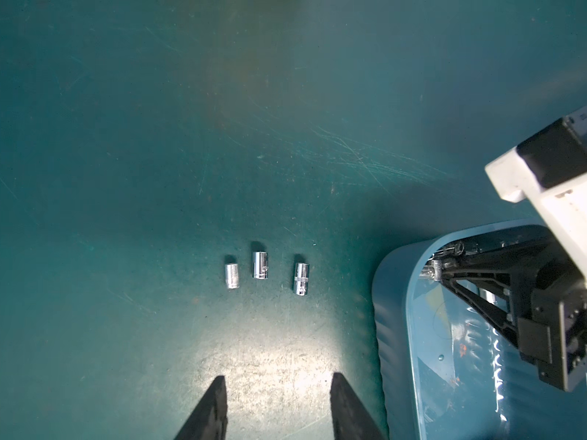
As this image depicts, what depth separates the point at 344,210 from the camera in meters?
0.227

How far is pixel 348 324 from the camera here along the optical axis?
0.737 ft

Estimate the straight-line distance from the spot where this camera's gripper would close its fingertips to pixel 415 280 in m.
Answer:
0.118

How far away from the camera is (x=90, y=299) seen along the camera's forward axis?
0.571 ft

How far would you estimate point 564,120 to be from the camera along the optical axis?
13.1 cm

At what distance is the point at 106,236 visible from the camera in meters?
0.179

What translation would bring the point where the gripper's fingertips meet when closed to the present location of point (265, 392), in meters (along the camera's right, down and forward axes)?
(-0.019, 0.084, 0.110)

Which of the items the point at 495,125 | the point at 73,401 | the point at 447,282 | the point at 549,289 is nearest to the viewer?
the point at 549,289

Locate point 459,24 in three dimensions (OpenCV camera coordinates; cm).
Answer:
(16.7, -18.6, 26.7)

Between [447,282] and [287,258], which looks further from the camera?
[447,282]

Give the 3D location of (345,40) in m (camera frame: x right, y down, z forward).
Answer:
(0.047, -0.154, 0.234)

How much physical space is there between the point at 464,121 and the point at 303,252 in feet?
0.687

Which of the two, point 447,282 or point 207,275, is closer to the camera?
point 207,275

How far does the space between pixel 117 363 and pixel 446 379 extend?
298 mm

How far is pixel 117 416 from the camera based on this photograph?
17.6 centimetres

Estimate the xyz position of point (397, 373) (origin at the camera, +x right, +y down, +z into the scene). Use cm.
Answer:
(8.0, 11.1, 19.1)

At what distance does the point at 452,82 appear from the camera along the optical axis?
0.262m

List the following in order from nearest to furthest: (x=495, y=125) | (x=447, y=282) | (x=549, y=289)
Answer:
1. (x=549, y=289)
2. (x=447, y=282)
3. (x=495, y=125)

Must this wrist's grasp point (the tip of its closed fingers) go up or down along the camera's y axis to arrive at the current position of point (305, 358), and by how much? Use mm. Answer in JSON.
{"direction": "down", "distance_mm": 60}

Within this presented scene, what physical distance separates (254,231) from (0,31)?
22.3cm

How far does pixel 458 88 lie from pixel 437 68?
0.029 meters

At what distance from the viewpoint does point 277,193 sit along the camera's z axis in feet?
0.697

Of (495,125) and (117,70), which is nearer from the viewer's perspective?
(117,70)

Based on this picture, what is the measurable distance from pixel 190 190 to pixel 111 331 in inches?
4.59

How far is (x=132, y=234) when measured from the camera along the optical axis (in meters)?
0.183

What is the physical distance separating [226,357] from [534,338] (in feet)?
0.677

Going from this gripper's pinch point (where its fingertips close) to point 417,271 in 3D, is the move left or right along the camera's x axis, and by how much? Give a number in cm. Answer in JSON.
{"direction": "right", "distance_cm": 8.9}
